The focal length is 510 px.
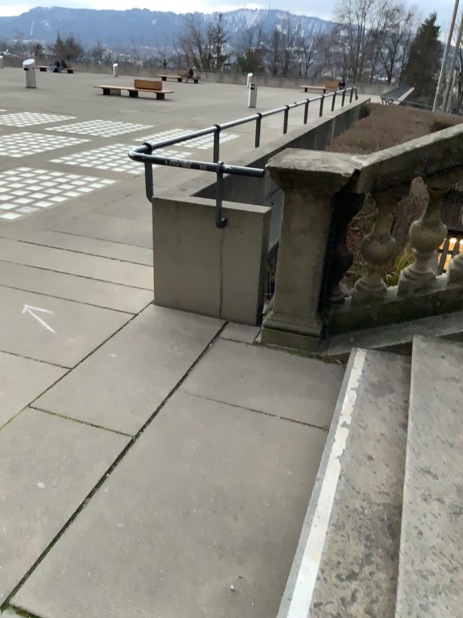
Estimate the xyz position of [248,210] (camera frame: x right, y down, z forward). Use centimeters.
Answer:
(11, -57, 316)

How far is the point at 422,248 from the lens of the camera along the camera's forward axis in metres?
3.01

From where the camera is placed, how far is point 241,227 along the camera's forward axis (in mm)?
3219

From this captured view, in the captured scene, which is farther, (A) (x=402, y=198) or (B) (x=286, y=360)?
(B) (x=286, y=360)

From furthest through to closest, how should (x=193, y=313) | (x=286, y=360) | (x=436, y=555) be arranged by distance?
(x=193, y=313) > (x=286, y=360) > (x=436, y=555)

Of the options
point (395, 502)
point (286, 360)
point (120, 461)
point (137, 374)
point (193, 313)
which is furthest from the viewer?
point (193, 313)

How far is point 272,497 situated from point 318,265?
1396 mm

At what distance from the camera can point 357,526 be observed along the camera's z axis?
1856 millimetres

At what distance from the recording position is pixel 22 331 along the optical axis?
3.22 meters

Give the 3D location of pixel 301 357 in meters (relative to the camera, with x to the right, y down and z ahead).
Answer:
(0.44, 0.34, 3.18)

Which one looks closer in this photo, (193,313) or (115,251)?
(193,313)

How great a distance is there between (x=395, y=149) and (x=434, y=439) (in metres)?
1.53

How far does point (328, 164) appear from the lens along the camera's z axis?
2.75 metres

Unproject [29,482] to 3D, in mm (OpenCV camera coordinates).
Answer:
(-828, 741, 2113)

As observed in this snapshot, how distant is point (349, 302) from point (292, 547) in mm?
1717

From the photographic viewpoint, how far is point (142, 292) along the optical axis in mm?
3840

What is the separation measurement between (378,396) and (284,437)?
0.53 m

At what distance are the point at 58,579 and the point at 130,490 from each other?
44 centimetres

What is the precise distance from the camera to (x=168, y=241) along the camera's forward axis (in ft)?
11.4

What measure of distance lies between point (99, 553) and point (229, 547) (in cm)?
47

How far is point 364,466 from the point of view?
215 centimetres

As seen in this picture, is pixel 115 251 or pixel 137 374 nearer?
pixel 137 374

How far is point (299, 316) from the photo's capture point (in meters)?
3.16
